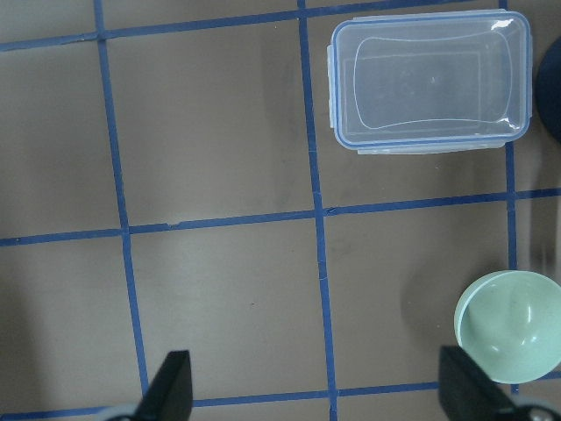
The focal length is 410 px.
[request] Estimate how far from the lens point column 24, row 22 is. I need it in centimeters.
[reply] Roughly 48.5 cm from the viewpoint.
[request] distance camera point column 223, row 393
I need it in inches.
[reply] That's 21.1 in.
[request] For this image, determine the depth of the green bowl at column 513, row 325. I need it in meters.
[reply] Approximately 0.512 m.
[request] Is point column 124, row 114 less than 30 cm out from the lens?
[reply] no
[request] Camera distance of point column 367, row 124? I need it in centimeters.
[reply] It's about 41.8 cm away.
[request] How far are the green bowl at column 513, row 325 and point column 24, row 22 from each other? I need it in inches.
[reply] Estimated: 27.8 in.
